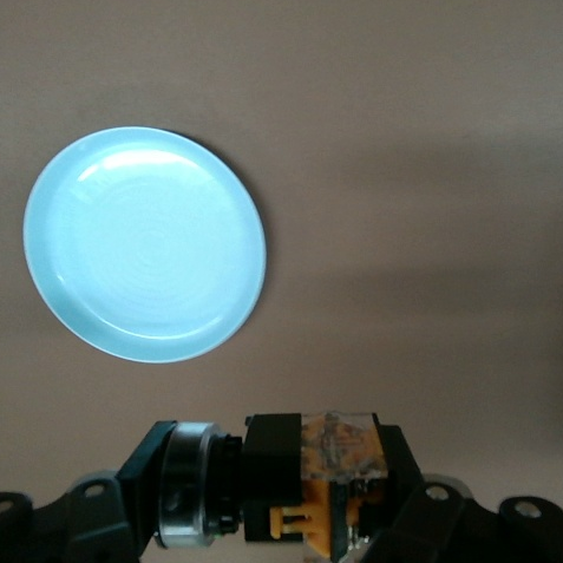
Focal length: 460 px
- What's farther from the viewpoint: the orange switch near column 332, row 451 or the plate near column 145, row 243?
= plate
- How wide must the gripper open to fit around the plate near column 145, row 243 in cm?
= 18.7
